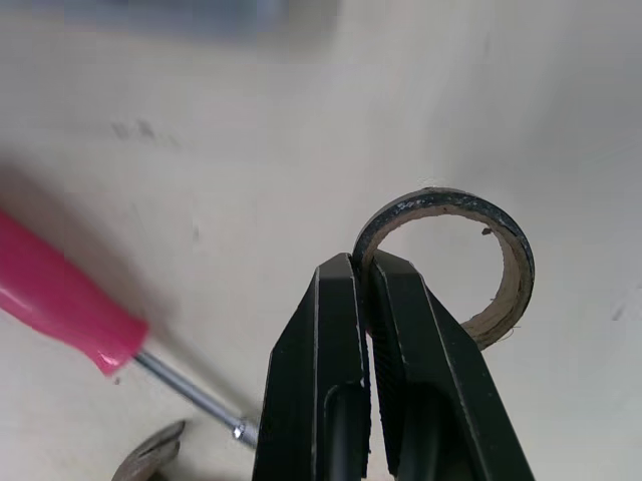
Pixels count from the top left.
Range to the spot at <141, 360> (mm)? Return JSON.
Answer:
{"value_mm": 147}
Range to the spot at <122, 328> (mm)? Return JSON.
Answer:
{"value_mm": 136}
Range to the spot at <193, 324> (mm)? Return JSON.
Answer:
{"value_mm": 148}
